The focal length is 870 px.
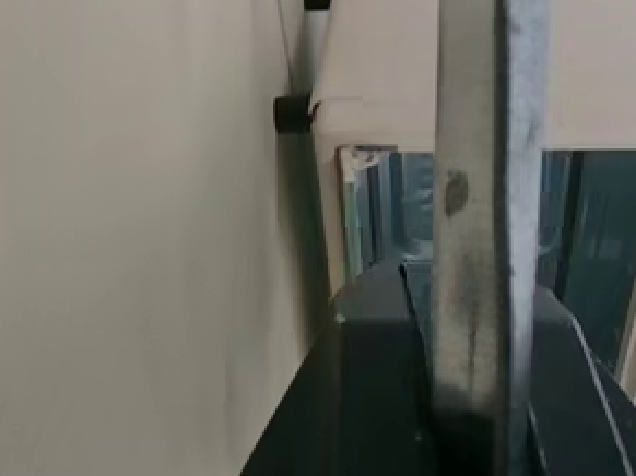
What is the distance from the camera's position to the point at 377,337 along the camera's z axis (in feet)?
0.238

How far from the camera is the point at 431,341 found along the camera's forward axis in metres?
0.065

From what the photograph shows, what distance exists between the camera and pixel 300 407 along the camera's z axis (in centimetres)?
7.0

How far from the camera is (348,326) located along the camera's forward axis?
7.4cm

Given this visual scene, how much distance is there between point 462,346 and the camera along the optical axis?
63 millimetres

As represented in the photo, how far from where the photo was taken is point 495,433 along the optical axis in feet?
0.200

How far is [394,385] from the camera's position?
6.7 cm
